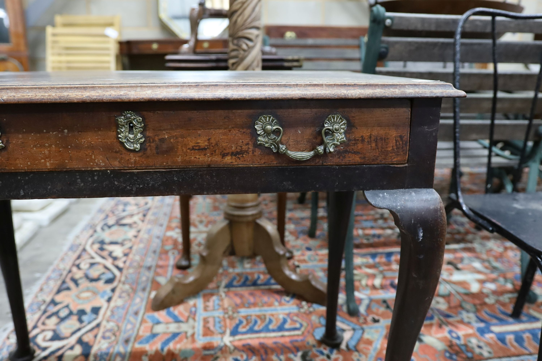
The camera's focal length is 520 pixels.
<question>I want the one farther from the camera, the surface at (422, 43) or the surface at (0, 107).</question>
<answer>The surface at (422, 43)</answer>
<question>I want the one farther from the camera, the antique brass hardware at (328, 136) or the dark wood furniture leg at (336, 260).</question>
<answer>The dark wood furniture leg</answer>
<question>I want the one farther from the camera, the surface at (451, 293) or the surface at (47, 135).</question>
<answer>The surface at (451, 293)</answer>
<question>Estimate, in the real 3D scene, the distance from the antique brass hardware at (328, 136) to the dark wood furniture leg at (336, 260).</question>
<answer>About 41.4 cm</answer>
